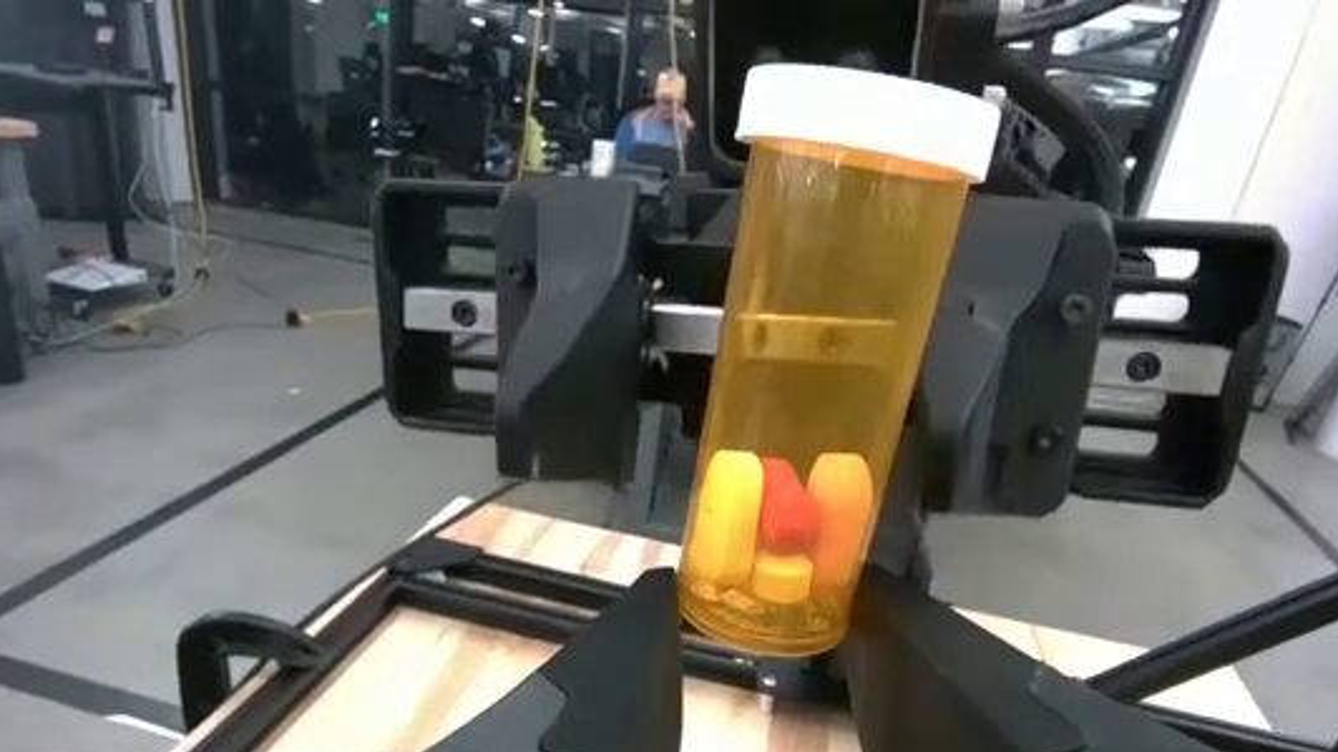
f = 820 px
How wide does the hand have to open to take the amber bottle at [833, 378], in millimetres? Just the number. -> 23
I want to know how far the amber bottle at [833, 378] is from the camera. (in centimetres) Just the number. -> 8.9
